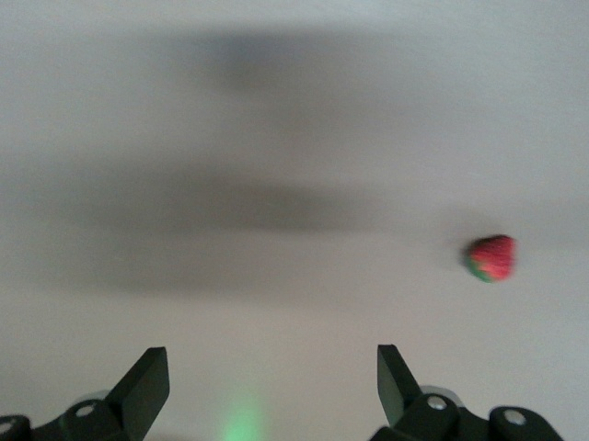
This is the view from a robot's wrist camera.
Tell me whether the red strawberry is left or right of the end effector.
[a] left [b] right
b
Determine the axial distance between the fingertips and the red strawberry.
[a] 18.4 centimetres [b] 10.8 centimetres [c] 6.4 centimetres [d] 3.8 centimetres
b
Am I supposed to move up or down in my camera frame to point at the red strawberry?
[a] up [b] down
a
